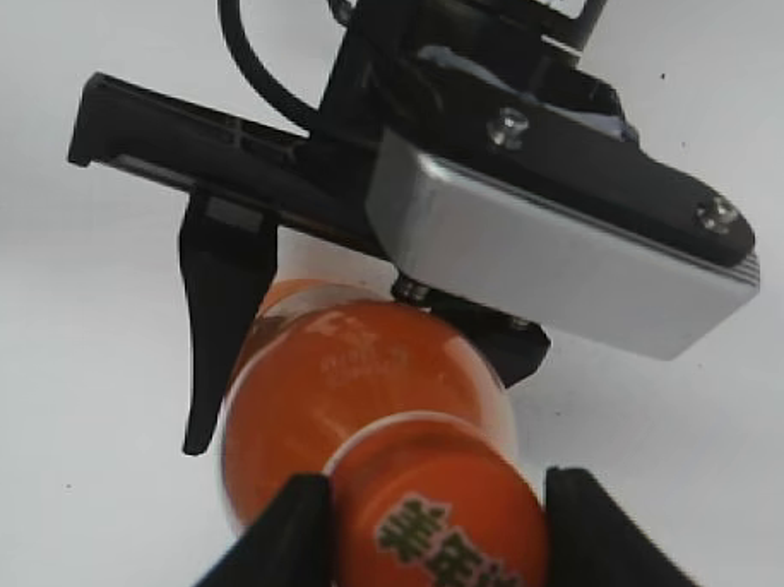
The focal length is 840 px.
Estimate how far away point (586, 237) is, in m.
0.143
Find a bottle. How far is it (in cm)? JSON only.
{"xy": [360, 389], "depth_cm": 15.1}
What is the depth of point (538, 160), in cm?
14.1
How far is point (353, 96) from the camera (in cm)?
19.3
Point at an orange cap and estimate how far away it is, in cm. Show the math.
Position in the image: (439, 521)
Opposite edges: (336, 543), (547, 535)
Span in pixels = sqrt((547 - 336)^2 + (543 - 535)^2) = 211 px
Real span ≈ 2.8 cm
Distance = focal length * real span / span in pixels = 840 * 2.8 / 211 = 11.1 cm
